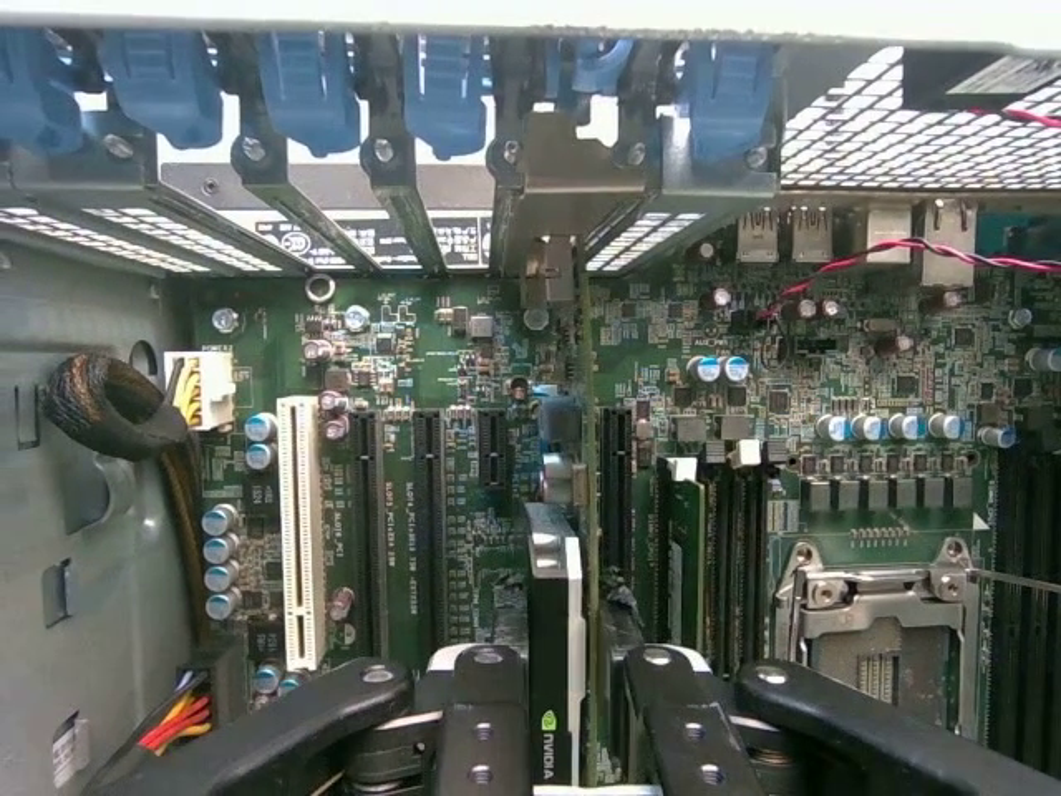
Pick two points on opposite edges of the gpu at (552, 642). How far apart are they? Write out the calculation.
Actual size ≈ 1.0 cm
Edge pixels: (529, 643), (583, 642)
Size in pixels = √((583 − 529)² + (643 − 642)²) = 54 px
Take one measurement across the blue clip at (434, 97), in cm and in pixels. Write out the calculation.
Actual size ≈ 1.1 cm
Edge pixels: (405, 97), (481, 97)
Size in pixels = 481 − 405 = 76 px
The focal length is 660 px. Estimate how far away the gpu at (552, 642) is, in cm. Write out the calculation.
Distance = focal length × actual size / size in pixels = 660 × 1.0 / 54 = 12.2 cm
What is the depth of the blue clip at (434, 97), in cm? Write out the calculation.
Distance = focal length × actual size / size in pixels = 660 × 1.1 / 76 = 9.6 cm
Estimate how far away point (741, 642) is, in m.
0.225
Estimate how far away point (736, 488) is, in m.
0.220
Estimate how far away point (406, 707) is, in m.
0.097
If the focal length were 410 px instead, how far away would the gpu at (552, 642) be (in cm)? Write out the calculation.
Distance = focal length × actual size / size in pixels = 410 × 1.0 / 54 = 7.6 cm
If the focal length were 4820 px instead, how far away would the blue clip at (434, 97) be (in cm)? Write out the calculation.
Distance = focal length × actual size / size in pixels = 4820 × 1.1 / 76 = 69.8 cm
